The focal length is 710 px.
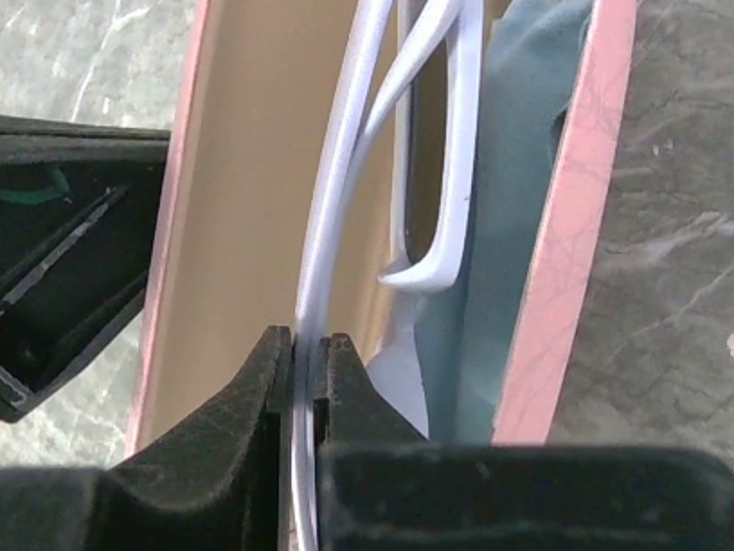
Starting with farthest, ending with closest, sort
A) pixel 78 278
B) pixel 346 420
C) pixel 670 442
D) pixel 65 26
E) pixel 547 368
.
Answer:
pixel 65 26
pixel 78 278
pixel 670 442
pixel 547 368
pixel 346 420

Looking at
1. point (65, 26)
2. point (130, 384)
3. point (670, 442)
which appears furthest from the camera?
point (65, 26)

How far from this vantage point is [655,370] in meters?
0.15

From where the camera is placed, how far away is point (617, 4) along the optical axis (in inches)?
5.04

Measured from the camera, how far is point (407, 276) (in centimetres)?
13.6

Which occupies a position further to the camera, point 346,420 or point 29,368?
point 29,368

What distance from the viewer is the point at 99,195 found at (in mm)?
167

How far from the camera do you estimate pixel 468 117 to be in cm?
12.0

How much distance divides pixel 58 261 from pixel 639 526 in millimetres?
159

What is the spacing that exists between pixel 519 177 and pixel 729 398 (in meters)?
0.06

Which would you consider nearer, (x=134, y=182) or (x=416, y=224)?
(x=416, y=224)

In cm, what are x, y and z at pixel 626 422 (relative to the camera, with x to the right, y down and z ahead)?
(5.6, 3.2, 15.6)

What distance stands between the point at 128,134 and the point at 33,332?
2.11 inches

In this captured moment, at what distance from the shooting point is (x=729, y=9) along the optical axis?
0.464ft

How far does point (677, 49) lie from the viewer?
0.486 feet

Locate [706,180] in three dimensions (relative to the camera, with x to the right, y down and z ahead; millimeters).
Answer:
(69, -19, 145)

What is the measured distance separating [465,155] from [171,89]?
18.1 cm

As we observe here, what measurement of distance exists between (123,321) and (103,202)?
3.0 centimetres

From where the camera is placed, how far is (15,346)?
16.4cm

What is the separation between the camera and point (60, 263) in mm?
167

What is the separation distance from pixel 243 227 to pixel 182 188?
16 mm

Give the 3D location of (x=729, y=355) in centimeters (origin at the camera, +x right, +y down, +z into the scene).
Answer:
(7.2, 1.6, 14.3)

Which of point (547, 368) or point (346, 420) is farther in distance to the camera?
point (547, 368)
